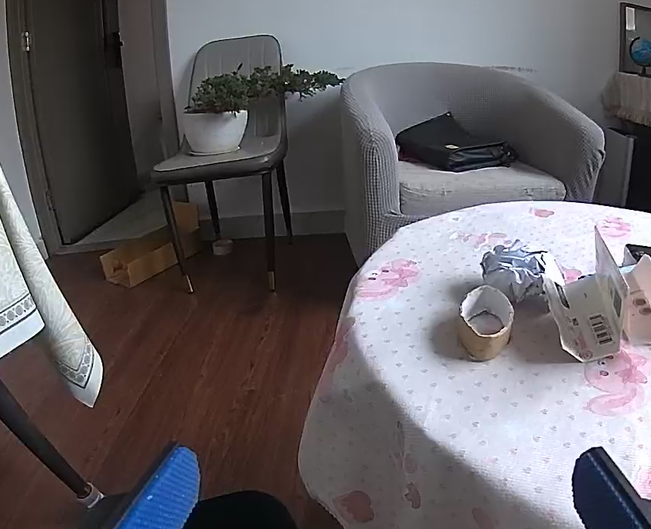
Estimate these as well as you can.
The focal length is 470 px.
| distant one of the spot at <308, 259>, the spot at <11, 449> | the spot at <308, 259> |
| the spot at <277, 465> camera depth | 85 centimeters |
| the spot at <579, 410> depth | 22 centimeters |
